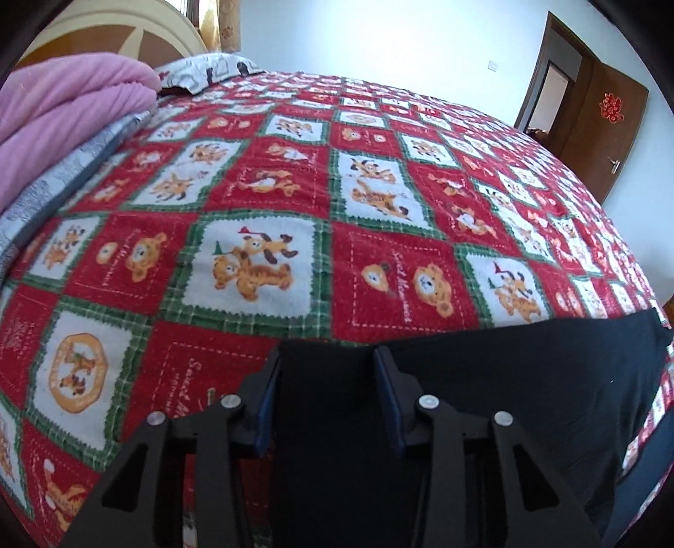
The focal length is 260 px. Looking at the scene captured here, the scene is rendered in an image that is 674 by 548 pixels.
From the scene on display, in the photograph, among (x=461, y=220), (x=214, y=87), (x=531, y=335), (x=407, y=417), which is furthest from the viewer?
(x=214, y=87)

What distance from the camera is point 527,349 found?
12.6cm

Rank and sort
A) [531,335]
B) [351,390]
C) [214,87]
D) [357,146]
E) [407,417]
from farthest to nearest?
[214,87]
[357,146]
[531,335]
[351,390]
[407,417]

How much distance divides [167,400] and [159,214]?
144mm

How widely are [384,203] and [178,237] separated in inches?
6.50

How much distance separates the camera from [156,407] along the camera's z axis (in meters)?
0.09

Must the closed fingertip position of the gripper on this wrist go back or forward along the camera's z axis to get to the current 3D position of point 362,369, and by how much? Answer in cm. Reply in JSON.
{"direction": "back", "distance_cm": 1.9}

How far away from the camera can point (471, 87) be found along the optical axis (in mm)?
1414

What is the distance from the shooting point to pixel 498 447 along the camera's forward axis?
49mm

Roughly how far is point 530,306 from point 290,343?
0.18 m

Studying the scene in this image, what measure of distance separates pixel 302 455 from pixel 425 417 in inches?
1.99

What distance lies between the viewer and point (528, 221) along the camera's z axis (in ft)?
0.88

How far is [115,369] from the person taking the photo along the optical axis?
94mm

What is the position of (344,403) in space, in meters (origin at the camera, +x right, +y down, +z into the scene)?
(0.007, 0.048, 0.101)

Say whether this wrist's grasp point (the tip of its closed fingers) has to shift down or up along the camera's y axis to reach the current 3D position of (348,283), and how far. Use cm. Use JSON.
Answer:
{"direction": "up", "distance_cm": 3.7}

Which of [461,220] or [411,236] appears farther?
[461,220]

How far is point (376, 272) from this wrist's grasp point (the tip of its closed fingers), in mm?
57

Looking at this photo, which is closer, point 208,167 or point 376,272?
point 376,272

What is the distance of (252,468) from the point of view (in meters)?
0.08

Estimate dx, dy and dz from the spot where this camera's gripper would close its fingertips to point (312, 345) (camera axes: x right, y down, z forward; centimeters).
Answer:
(-0.7, -0.9, -1.6)

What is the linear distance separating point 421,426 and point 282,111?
0.45 meters

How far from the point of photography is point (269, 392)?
0.267 feet

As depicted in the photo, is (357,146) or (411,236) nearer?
(411,236)

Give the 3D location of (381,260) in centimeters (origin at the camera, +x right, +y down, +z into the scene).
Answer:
(3.3, -1.8, 16.1)

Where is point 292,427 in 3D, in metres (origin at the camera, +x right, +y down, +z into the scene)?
(-0.015, 0.055, 0.091)

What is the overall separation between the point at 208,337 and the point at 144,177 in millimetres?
216

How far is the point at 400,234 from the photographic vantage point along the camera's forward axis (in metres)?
0.18
